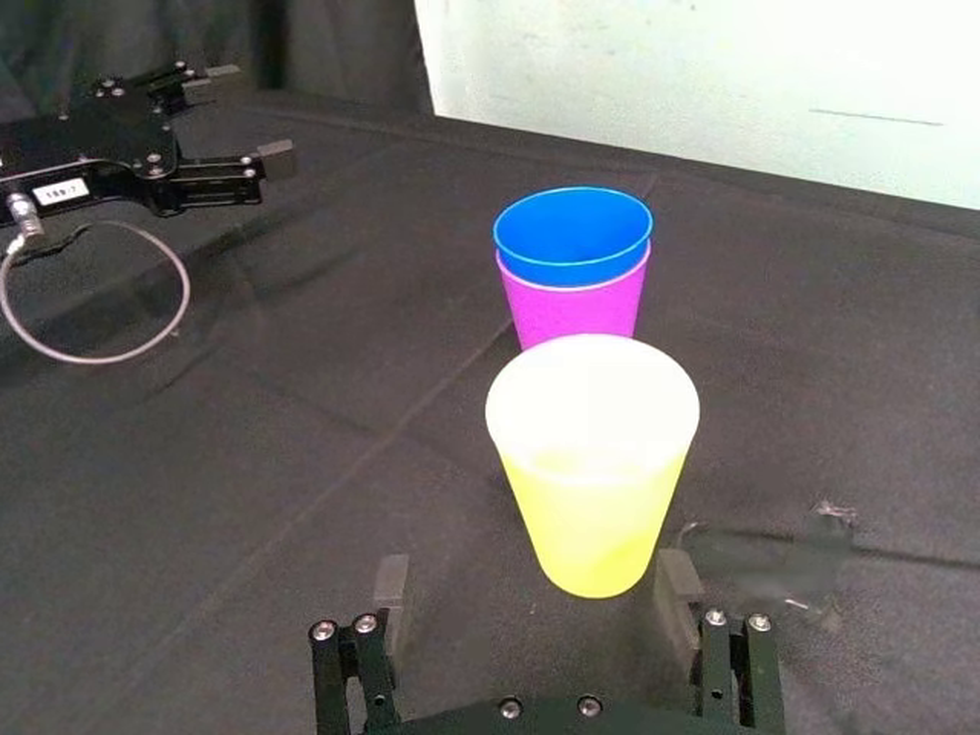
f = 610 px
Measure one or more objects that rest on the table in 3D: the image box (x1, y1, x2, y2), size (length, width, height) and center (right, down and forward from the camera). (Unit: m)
1. yellow cup: [485, 334, 700, 599]; [0.061, 0.058, 0.083]; [0.035, 0.041, 0.209] m

